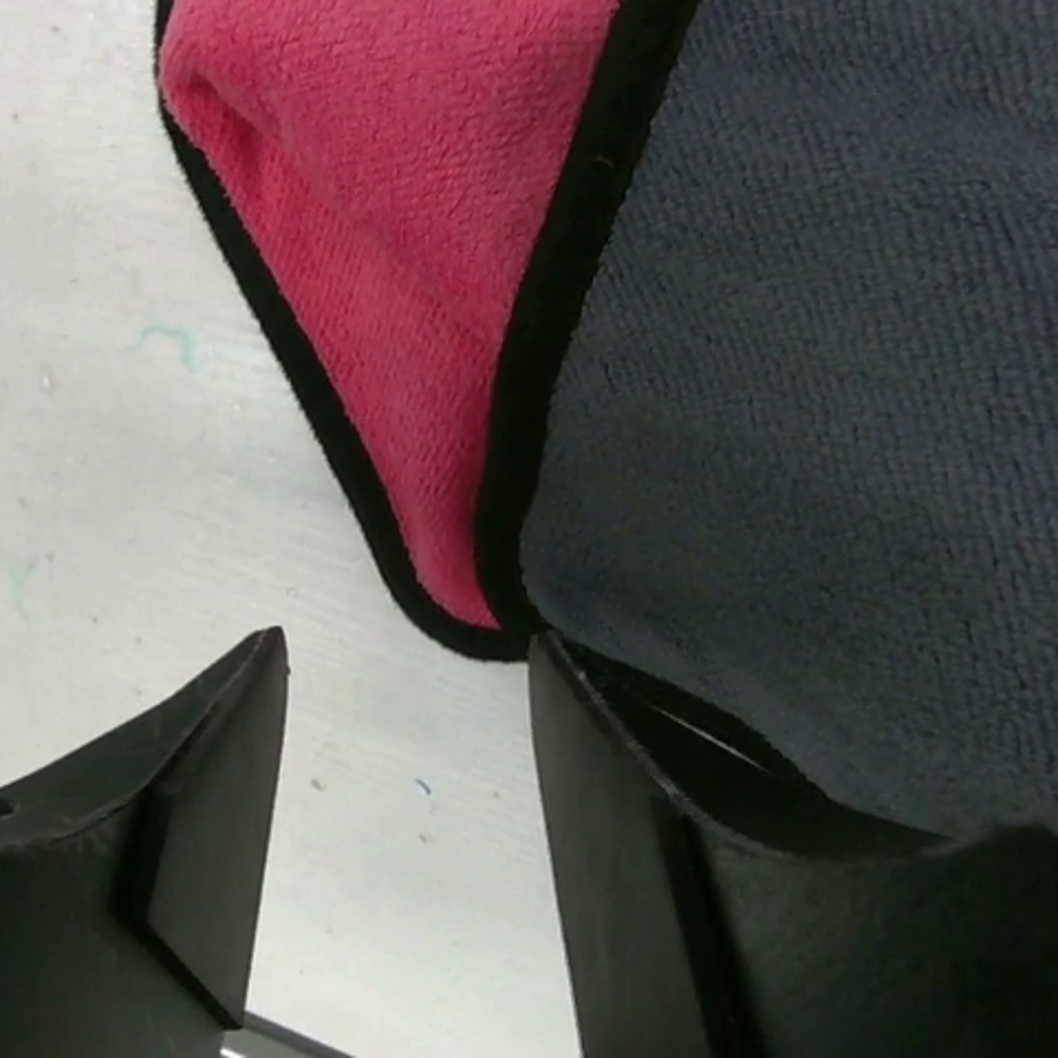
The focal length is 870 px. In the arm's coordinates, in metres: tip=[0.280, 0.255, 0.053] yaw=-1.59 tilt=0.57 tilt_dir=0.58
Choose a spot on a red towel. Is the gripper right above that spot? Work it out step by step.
Red towel: pixel (384, 137)
Going straight down, the gripper lands at: (464, 565)
Error right in the picture ≈ -0.013 m
Error up in the picture ≈ 0.080 m
Picture right, in the arm's axes = (cos(yaw), sin(yaw)) = (cos(-1.59), sin(-1.59)) = (-0.019, -1.000)
Picture up, in the arm's axes = (-sin(yaw), cos(yaw)) = (1.000, -0.019)
Move = error right · picture right + error up · picture up = -0.013 · (-0.019, -1.000) + 0.080 · (1.000, -0.019) = (0.080, 0.011) m
Goal = tip + move = (0.280, 0.255) + (0.080, 0.011) = (0.360, 0.266) m
Length of the move = √(0.080² + 0.011²) = 0.081 m
Lined up (within 0.02 m)? 0.081 ≥ 0.02, so no
